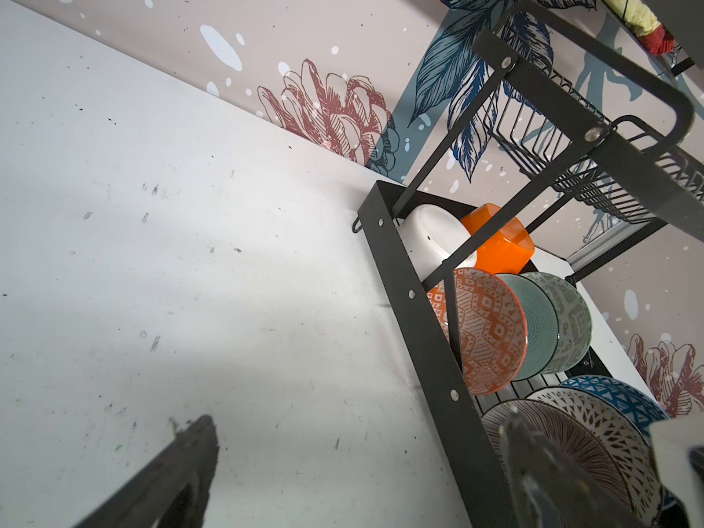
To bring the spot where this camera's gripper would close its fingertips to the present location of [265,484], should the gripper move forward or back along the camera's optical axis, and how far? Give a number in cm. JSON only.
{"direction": "forward", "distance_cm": 11.4}

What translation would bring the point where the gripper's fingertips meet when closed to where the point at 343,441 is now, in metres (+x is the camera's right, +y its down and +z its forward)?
(-0.008, 0.088, 0.154)

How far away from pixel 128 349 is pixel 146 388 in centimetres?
3.1

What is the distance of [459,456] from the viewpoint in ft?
0.821

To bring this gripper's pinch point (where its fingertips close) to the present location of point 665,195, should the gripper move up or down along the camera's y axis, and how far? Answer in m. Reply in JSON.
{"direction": "up", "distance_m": 0.092}

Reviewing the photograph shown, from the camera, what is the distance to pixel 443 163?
0.594 meters

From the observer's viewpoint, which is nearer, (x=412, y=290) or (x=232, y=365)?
(x=232, y=365)

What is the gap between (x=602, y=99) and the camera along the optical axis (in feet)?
1.713

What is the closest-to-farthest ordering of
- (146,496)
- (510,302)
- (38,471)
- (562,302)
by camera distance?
(146,496) < (38,471) < (510,302) < (562,302)

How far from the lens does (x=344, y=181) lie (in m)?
0.478

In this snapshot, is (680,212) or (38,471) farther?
(680,212)

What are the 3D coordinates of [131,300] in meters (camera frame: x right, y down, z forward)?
(-0.171, 0.026, 0.235)

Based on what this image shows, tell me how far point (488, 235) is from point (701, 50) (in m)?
0.333

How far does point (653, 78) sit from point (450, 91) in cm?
38.2

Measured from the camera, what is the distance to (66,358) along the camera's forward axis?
0.648ft

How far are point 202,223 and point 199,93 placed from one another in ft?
0.783

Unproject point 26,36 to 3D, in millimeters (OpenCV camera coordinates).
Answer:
(-367, -240, 336)

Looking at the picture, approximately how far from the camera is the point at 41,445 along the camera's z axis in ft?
0.564

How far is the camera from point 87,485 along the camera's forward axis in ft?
0.563

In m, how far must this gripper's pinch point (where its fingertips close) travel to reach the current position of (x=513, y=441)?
0.047

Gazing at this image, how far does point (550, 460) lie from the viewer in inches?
2.85

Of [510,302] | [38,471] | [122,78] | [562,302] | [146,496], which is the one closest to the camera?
[146,496]

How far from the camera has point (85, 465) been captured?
175mm

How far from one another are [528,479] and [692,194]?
0.798 feet

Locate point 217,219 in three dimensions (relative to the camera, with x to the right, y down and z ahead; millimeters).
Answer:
(-142, -45, 317)

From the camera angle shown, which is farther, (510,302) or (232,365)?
(510,302)

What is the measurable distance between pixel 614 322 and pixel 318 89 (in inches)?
32.68
